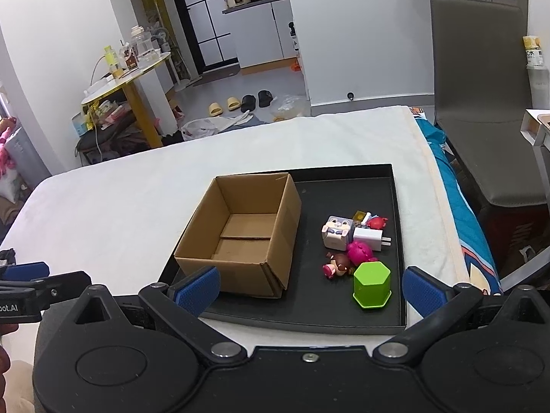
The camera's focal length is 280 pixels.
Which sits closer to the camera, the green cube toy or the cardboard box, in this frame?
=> The green cube toy.
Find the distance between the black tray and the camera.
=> ~0.432 m.
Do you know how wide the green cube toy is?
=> ~0.053 m.
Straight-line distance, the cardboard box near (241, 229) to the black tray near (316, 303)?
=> ~0.227 m.
